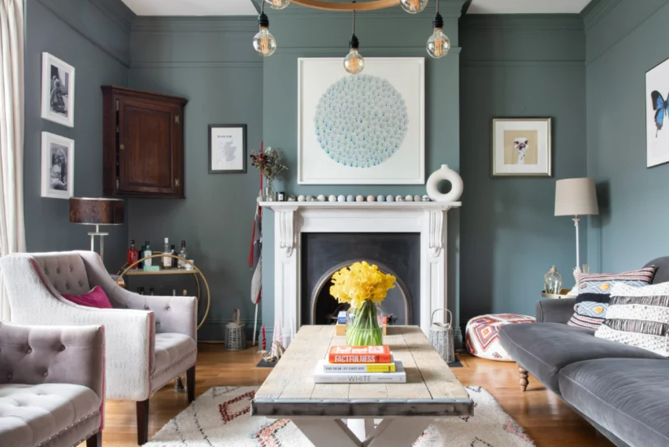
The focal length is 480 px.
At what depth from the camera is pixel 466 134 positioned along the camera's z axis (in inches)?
174

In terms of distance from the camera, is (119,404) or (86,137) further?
(86,137)

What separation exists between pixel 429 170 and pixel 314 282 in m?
1.38

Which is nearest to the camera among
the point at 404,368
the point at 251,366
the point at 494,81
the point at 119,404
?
the point at 404,368

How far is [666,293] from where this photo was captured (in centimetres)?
231

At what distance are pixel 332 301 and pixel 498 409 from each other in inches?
74.7

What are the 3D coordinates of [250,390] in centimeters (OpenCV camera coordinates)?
(-53, 107, 311)

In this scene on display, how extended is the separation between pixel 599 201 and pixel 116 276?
4000mm

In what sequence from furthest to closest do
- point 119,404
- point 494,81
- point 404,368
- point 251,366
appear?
point 494,81, point 251,366, point 119,404, point 404,368

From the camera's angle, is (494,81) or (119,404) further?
(494,81)

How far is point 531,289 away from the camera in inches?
170

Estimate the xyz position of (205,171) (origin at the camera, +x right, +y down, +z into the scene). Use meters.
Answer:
(-1.22, -0.50, 4.65)

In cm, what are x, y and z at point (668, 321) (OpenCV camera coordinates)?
(162, 48, 224)

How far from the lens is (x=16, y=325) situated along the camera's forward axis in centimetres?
205

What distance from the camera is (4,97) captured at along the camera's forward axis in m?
3.04

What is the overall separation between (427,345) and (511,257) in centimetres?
245

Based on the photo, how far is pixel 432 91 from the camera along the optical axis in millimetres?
4126

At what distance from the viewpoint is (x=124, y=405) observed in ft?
9.61

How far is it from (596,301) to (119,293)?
9.31 ft

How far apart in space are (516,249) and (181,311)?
9.68 ft

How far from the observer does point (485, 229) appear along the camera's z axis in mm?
4364

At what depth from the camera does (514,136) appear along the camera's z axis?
4373 mm
